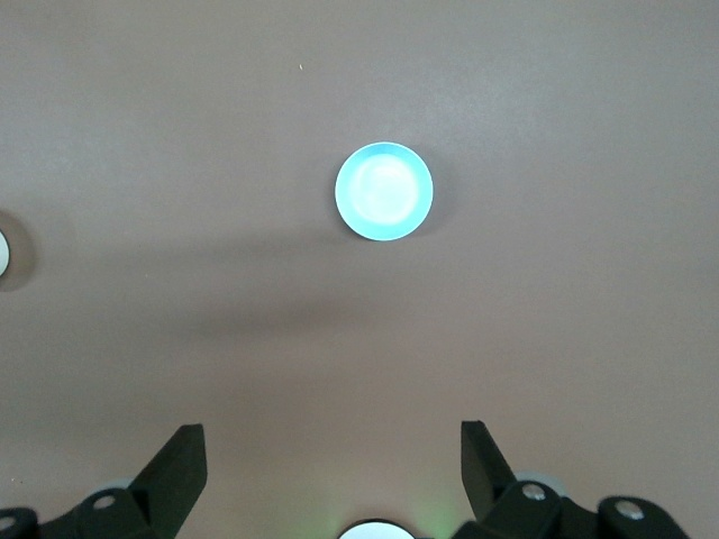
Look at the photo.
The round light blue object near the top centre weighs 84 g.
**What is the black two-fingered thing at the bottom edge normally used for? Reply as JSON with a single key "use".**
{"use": "grasping and holding objects"}

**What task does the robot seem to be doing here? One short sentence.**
The open gripper looks like it's moving over the surface to pick up one of the round objects.

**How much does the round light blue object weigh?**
It weighs 84 g

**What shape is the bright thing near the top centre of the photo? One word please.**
Round

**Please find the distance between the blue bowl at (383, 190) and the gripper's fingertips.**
approximately 43.2 centimeters

